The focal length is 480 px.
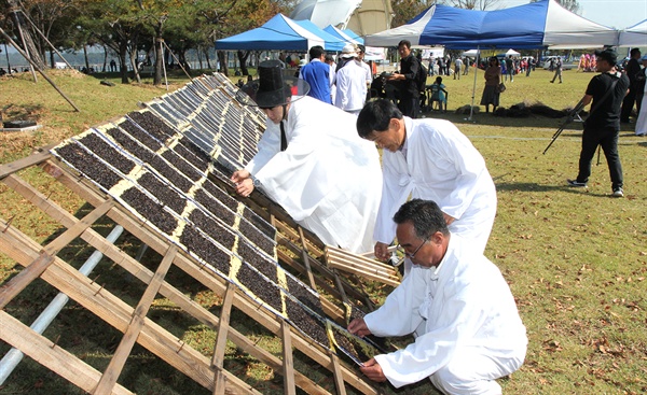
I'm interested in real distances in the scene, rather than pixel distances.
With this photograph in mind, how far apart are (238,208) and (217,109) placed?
385 cm

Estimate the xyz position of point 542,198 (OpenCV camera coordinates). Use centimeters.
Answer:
(321, 2, 703)

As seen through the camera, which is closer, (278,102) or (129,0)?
(278,102)

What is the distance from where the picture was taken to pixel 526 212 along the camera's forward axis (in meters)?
6.47

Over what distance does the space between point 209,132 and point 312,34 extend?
11868mm

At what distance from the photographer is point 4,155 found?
23.2 feet

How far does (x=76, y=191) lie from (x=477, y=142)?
32.4ft

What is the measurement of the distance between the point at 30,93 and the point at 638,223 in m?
12.0

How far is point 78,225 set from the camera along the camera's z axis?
2506 mm

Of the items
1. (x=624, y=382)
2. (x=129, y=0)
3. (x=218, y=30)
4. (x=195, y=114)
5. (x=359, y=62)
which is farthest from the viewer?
(x=218, y=30)

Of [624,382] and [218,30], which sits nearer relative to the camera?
[624,382]

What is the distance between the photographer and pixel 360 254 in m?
4.61

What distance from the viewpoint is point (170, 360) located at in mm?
2111

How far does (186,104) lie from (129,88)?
9912 millimetres

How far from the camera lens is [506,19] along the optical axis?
1406cm

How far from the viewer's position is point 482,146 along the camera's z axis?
35.0 feet

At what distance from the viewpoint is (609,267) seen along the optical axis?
4.84 meters

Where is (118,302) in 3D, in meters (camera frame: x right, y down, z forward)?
(-0.92, 0.47, 2.15)

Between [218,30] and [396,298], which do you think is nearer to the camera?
[396,298]

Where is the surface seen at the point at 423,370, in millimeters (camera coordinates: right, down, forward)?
(504, 877, 2424)

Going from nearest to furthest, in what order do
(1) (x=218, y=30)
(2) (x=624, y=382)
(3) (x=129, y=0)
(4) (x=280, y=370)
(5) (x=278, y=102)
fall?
(4) (x=280, y=370) → (2) (x=624, y=382) → (5) (x=278, y=102) → (3) (x=129, y=0) → (1) (x=218, y=30)

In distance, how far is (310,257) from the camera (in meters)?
4.15

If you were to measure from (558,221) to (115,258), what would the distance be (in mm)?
5467
